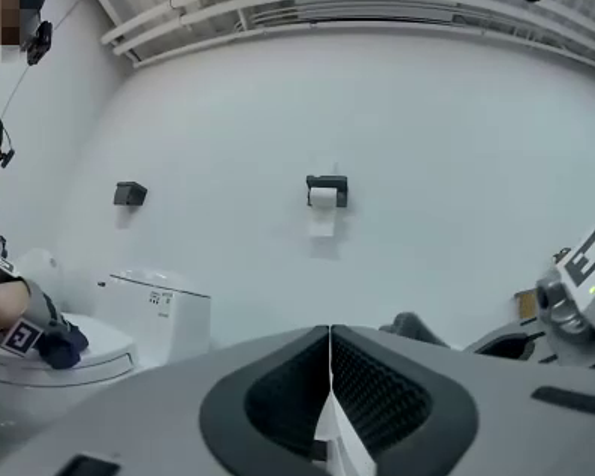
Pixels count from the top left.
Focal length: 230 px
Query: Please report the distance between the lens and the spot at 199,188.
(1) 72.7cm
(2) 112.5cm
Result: (2) 112.5cm
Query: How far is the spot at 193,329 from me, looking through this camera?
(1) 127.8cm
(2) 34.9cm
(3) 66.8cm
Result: (3) 66.8cm
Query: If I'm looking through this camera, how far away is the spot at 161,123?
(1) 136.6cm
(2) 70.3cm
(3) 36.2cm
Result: (1) 136.6cm
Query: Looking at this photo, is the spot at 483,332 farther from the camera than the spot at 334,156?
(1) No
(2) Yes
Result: (1) No
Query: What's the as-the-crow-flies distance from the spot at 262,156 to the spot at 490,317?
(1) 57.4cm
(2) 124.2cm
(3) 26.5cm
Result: (2) 124.2cm
